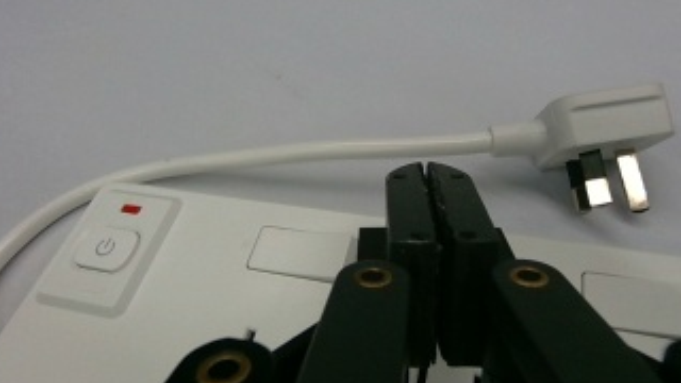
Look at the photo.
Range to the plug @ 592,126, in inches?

5.3 in.

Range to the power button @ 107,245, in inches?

5.3 in.

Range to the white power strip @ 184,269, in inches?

5.0 in.

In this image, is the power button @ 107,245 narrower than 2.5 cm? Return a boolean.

True

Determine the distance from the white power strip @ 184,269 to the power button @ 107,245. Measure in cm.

2.6 cm.

